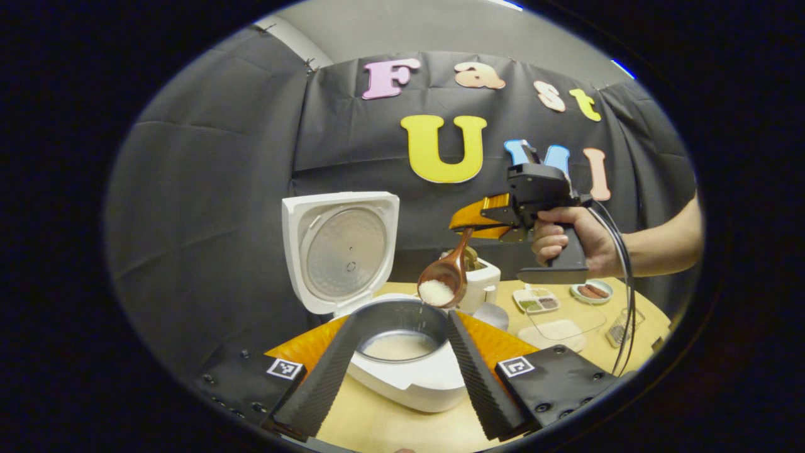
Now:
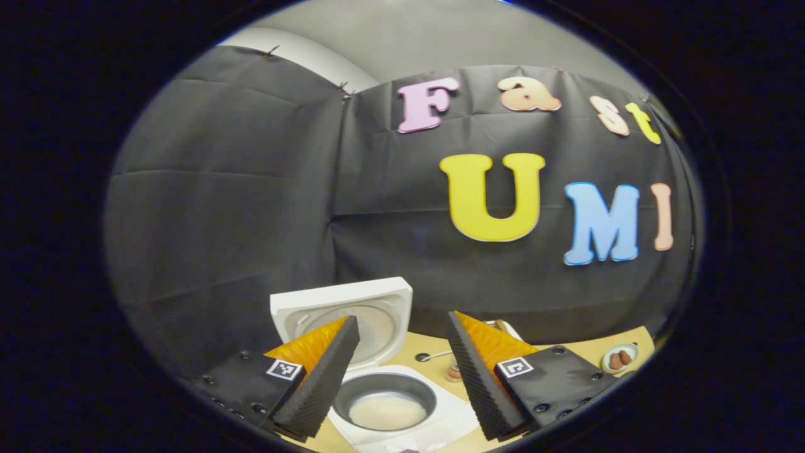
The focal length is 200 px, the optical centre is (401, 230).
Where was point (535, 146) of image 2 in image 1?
[480, 113]
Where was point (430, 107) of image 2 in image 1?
[393, 80]
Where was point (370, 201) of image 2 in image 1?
[333, 155]
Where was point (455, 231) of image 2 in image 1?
[413, 175]
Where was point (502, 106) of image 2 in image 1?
[456, 82]
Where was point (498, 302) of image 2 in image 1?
[455, 238]
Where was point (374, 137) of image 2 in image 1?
[338, 102]
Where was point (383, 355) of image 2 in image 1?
[375, 281]
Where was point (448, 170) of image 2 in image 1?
[407, 126]
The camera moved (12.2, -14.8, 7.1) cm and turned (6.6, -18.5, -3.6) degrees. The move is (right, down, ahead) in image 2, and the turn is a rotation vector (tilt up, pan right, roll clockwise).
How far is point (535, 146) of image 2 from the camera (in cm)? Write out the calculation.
Same point in image 1: (480, 113)
Lens distortion: too large to triangulate
Estimated depth ≈ 53.9 cm
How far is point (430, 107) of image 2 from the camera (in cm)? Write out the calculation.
Same point in image 1: (393, 80)
Lens distortion: too large to triangulate
Estimated depth ≈ 70.3 cm
